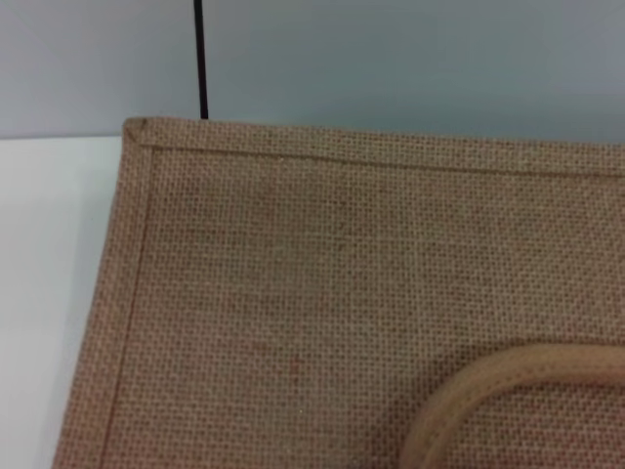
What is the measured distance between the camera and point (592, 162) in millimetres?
250

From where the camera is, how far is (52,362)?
21.3 centimetres

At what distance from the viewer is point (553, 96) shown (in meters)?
0.250

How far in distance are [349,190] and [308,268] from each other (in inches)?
1.49

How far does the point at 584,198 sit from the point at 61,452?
214 mm

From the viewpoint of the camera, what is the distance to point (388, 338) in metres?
0.214

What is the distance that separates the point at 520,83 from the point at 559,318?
0.314ft

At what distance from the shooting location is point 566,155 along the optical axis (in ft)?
0.819

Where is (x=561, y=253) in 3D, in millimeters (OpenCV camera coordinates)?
(99, 6, 232)

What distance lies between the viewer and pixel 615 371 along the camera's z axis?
0.209 meters

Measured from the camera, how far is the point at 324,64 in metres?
0.234

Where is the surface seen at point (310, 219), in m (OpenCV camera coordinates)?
(0.002, -0.007, 0.233)

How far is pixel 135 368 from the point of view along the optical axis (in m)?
0.205

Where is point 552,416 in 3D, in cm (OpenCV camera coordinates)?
(8.5, 6.2, 20.7)

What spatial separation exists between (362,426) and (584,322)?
91 mm

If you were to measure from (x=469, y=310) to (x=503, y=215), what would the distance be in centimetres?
4.4

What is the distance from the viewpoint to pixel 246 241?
8.97 inches

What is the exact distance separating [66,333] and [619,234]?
0.215 meters
